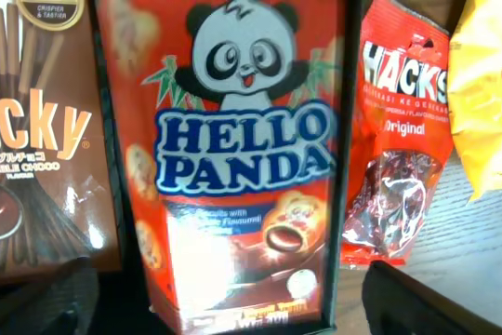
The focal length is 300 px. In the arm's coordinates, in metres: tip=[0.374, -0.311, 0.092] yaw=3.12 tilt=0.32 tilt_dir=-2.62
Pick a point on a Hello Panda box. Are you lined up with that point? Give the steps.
Hello Panda box: pixel (244, 158)
Where the gripper would land: (216, 254)
Offset right in the image ≈ 0.008 m
Offset up in the image ≈ 0.035 m
Image right, in the arm's axes = (cos(yaw), sin(yaw)) = (cos(3.12), sin(3.12)) = (-1.000, 0.022)
Image up, in the arm's axes = (-sin(yaw), cos(yaw)) = (-0.022, -1.000)
Move = offset right × image right + offset up × image up = 0.008 × (-1.000, 0.022) + 0.035 × (-0.022, -1.000) = (-0.009, -0.035) m
Goal = tip + move = (0.374, -0.311) + (-0.009, -0.035) = (0.365, -0.346) m
Distance to move = √((-0.009)² + (-0.035)²) = 0.036 m
Lined up (within 0.02 m)? 0.036 ≥ 0.02, so no
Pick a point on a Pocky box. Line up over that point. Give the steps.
Pocky box: pixel (12, 140)
Where the gripper would land: (216, 254)
Offset right in the image ≈ -0.079 m
Offset up in the image ≈ 0.031 m
Image right, in the arm's axes = (cos(yaw), sin(yaw)) = (cos(3.12), sin(3.12)) = (-1.000, 0.022)
Image up, in the arm's axes = (-sin(yaw), cos(yaw)) = (-0.022, -1.000)
Move = offset right × image right + offset up × image up = -0.079 × (-1.000, 0.022) + 0.031 × (-0.022, -1.000) = (0.078, -0.033) m
Goal = tip + move = (0.374, -0.311) + (0.078, -0.033) = (0.452, -0.344) m
Distance to move = √(0.078² + (-0.033)²) = 0.085 m
Already lined up (within 0.02 m)? 0.085 ≥ 0.02, so no
